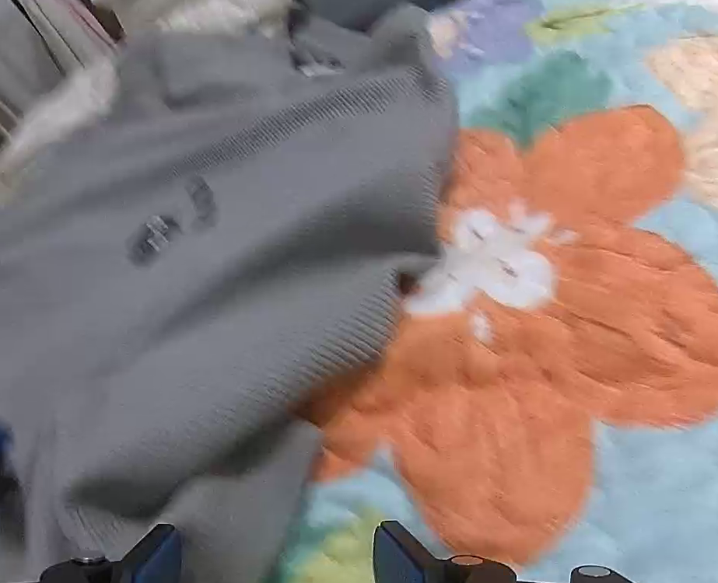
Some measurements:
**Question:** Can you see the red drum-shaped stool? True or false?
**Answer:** false

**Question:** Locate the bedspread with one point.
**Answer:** (636, 372)

